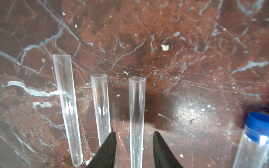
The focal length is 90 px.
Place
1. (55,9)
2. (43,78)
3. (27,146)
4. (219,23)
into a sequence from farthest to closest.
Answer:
1. (27,146)
2. (43,78)
3. (55,9)
4. (219,23)

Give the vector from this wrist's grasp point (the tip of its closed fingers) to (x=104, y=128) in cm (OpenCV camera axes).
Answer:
(-3.6, 0.2, 2.1)

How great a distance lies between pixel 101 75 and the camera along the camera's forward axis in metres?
0.101

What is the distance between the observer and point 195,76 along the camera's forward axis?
0.272 ft

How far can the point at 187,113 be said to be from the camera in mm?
93

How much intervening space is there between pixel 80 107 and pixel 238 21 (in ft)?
0.545

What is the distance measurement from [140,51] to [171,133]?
0.087m

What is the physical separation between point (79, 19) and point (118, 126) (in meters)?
0.114

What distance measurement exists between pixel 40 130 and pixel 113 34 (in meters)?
0.185

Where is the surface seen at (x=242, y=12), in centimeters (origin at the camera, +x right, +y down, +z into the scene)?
(7.6, -4.6, 6.6)

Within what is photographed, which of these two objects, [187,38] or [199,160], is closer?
[187,38]

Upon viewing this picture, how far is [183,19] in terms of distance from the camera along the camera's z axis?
7.3 centimetres

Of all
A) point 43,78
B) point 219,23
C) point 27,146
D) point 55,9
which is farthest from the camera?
point 27,146

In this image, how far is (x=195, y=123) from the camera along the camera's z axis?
0.094 metres

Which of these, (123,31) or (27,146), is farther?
(27,146)

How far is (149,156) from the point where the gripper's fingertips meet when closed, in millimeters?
47

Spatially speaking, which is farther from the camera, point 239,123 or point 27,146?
point 27,146

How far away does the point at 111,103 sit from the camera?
4.26 inches

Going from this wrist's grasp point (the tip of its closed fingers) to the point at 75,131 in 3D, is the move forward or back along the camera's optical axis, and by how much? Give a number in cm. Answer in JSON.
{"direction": "forward", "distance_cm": 3.5}

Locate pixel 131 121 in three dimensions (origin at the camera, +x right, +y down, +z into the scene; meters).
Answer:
(-0.003, 0.041, 0.109)

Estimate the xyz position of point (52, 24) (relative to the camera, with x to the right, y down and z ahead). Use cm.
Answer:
(-8.4, -5.7, 9.7)

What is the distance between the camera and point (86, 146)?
0.137 metres

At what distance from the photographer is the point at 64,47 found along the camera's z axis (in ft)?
0.332

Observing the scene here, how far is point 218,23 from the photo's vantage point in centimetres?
7.0

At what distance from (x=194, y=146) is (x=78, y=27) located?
0.544 ft

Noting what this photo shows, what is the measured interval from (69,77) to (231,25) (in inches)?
6.03

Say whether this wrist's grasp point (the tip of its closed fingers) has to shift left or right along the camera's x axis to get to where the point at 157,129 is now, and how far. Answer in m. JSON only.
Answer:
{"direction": "right", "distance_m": 0.026}
